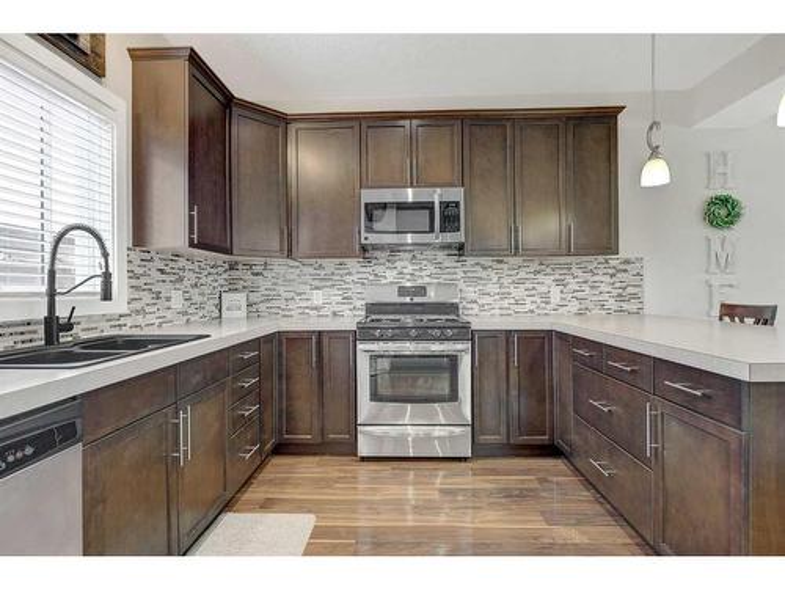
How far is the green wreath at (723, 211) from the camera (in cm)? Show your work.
Edges: (703, 211), (743, 211)
True size ≈ 29.7 cm
Size in pixels = 743 - 703 = 40 px
Focal length ≈ 470 px
Distance = focal length · true size / size in pixels = 470 · 29.7 / 40 = 349.0 cm
